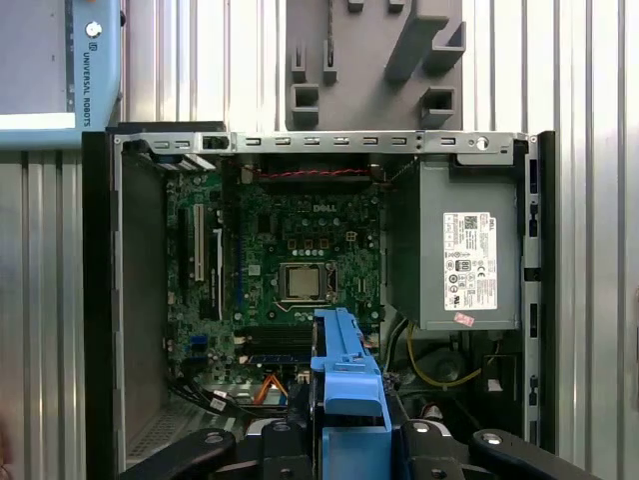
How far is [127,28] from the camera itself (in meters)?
0.46

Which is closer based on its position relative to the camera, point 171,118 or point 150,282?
point 150,282

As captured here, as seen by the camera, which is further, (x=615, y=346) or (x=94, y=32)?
(x=615, y=346)

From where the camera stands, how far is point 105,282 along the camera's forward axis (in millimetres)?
295

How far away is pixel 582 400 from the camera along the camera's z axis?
47.5cm

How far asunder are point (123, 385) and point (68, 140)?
279 millimetres

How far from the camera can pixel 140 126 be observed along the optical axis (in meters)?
0.32

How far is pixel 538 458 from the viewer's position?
9.9 cm

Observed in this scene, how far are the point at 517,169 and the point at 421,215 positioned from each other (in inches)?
3.20

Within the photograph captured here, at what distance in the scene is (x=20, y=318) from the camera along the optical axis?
46.7cm

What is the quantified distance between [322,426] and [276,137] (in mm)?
220

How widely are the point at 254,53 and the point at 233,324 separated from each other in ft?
1.04

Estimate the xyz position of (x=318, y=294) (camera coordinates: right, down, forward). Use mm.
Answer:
(0, 55, 448)

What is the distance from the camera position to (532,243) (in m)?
0.30

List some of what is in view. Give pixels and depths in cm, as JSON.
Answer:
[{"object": "grey power-supply box", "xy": [469, 250], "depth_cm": 31.3}]

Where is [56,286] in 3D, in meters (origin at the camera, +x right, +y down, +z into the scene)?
(-0.312, 0.049, 0.468)

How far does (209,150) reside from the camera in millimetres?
295

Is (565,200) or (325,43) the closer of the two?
(325,43)
